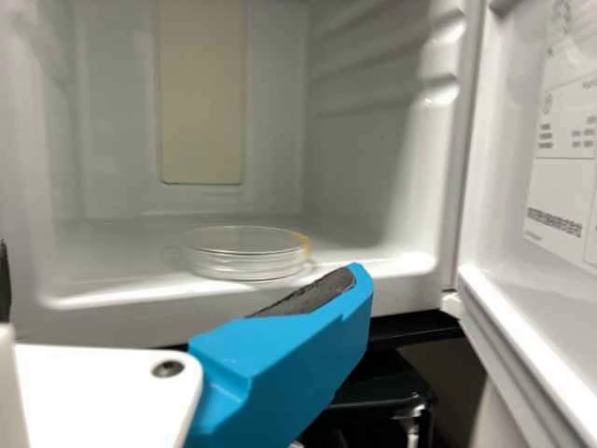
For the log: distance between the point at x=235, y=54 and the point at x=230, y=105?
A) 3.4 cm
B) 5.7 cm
B

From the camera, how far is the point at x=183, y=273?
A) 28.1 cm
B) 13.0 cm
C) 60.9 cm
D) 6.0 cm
A

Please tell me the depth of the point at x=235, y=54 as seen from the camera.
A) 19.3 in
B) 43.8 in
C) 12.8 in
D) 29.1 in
A

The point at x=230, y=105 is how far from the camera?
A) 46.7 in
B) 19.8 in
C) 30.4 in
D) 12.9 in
B

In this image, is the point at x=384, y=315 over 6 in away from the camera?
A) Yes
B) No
A

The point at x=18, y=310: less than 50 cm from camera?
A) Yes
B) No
A

